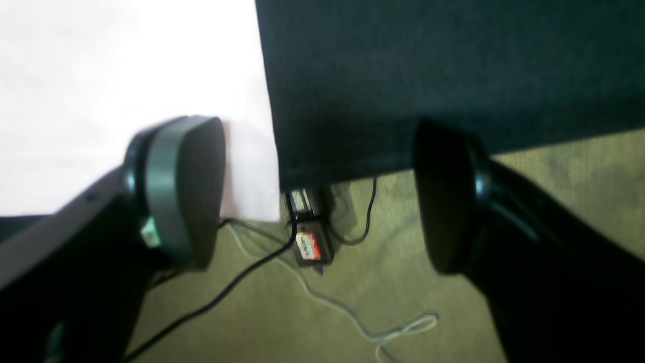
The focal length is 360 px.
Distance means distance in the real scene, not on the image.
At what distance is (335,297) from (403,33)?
1046 mm

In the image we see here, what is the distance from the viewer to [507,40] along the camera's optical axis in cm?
9.8

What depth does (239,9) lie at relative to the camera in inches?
4.23

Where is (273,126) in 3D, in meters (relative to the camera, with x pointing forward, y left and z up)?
(0.120, 0.016, 0.019)

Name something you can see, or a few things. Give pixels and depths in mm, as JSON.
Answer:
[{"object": "floor", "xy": [349, 331], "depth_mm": 1115}]

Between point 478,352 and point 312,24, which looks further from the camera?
point 478,352

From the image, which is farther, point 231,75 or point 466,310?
point 466,310

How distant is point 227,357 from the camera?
4.163 feet

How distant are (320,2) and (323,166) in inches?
2.00

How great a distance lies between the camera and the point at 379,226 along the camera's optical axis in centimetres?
95.2

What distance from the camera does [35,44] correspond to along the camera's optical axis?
0.125m

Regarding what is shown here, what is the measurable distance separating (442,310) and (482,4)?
3.440 feet

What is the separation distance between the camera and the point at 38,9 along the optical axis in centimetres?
11.9

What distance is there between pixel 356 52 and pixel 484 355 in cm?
117.8

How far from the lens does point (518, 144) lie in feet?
0.358

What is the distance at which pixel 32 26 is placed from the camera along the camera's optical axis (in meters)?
0.122

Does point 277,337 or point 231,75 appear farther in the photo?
point 277,337

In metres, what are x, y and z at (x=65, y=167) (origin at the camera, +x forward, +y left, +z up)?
(0.144, 0.105, 0.006)
